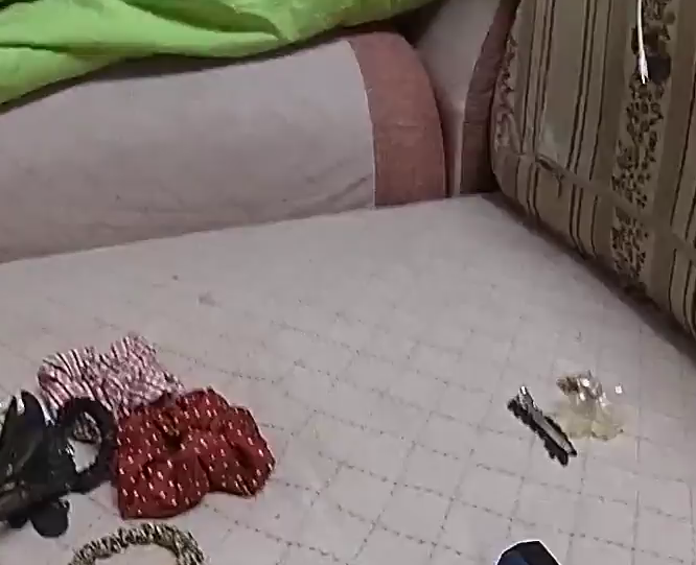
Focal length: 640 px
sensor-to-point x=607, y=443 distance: 38 centimeters
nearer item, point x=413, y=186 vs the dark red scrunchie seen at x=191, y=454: the dark red scrunchie seen at x=191, y=454
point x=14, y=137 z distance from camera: 61 centimeters
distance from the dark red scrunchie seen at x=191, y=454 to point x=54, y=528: 9 centimeters
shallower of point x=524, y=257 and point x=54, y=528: point x=54, y=528
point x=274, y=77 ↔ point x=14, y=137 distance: 29 centimeters
